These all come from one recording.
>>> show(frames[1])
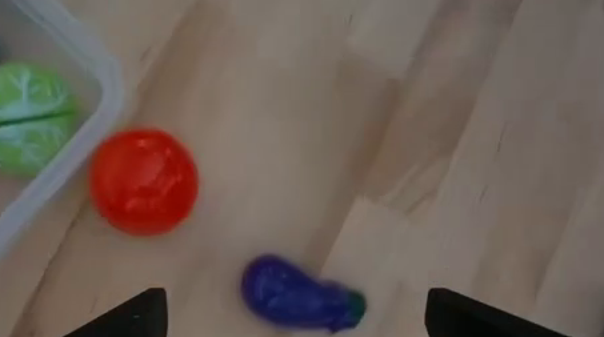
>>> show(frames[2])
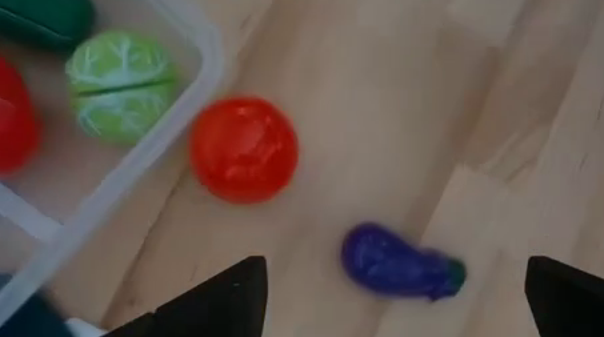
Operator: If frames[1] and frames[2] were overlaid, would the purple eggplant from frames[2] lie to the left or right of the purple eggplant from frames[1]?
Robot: Right.
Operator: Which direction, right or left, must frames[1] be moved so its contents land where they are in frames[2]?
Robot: Right.
